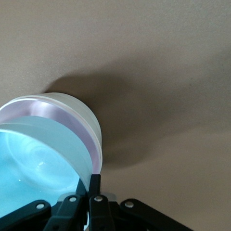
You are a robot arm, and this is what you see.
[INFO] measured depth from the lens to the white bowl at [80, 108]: 18.7 centimetres
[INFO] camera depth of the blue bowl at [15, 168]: 19.0 centimetres
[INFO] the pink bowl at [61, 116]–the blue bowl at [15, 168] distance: 7.9 centimetres
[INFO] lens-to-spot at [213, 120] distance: 19.3 centimetres
